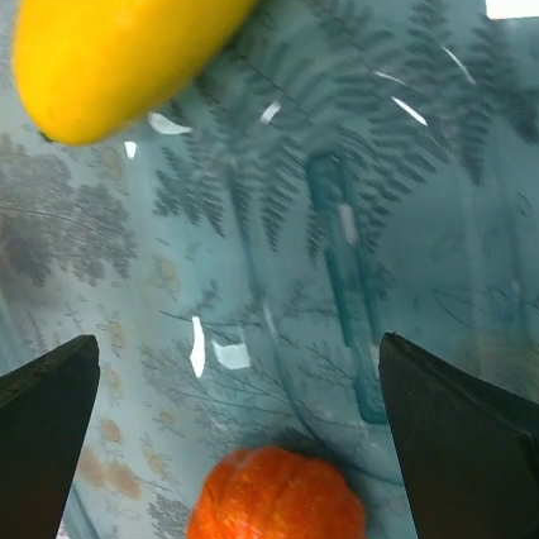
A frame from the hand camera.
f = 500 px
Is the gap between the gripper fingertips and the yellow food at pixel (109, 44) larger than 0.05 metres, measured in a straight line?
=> yes
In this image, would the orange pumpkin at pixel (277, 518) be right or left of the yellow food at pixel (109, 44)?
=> right
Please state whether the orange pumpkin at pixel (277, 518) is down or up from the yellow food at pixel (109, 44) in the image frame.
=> down
